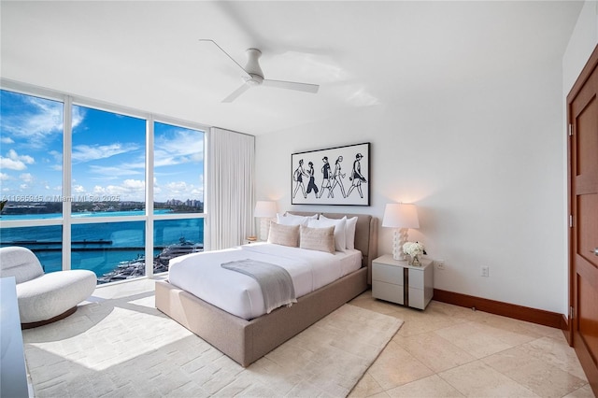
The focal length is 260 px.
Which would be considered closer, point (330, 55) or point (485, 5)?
point (485, 5)

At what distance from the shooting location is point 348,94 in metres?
3.36

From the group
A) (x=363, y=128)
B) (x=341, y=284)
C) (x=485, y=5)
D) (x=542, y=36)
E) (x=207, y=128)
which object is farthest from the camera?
(x=207, y=128)

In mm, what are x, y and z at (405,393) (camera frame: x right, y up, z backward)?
(694, -1274, -1708)

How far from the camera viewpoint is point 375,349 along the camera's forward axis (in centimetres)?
219

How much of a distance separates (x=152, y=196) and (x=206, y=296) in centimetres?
257

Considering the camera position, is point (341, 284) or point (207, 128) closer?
point (341, 284)

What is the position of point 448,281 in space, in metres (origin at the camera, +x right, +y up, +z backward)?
(1.84, -1.01, -3.20)

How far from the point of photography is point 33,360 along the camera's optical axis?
204 cm

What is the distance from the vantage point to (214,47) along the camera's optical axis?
7.59 ft

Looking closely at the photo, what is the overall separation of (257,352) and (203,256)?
1301mm

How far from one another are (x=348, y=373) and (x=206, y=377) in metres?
1.01

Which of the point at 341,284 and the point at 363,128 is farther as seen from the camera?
the point at 363,128

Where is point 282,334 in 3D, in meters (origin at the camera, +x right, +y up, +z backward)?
(-0.14, -1.18, -2.28)

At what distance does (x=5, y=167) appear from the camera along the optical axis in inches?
122

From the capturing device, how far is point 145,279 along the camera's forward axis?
409 centimetres

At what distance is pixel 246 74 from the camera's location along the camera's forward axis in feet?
7.74

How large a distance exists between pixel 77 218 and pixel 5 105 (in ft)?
5.01

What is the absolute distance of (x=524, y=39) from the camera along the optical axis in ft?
7.23

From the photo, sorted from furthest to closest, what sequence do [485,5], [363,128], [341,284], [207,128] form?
[207,128], [363,128], [341,284], [485,5]

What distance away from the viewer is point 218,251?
3240 mm

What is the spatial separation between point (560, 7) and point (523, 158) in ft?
4.58

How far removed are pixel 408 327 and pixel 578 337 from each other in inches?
48.8
